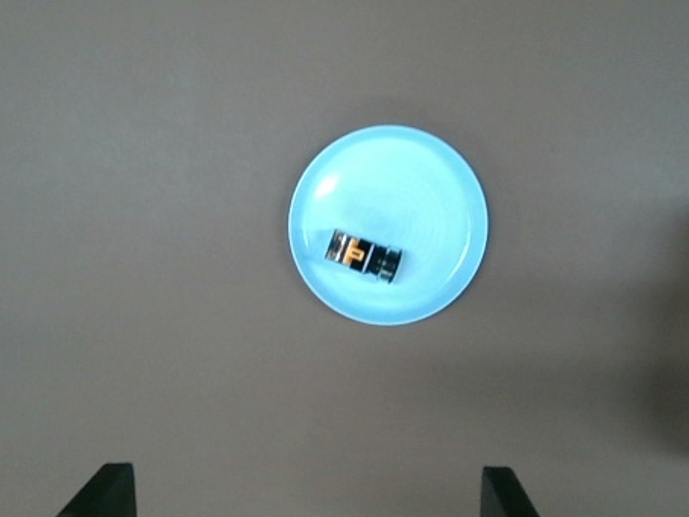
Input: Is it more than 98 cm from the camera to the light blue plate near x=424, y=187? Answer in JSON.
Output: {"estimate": false}
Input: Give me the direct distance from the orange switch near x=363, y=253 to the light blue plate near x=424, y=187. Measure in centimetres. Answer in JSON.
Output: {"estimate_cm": 9}
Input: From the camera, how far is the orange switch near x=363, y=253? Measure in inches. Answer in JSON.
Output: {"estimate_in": 21}
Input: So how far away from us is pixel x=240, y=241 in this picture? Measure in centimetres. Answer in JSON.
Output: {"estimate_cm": 58}
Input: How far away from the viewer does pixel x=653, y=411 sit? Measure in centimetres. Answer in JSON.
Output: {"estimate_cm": 57}
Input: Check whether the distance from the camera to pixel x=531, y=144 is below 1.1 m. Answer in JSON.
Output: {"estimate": true}
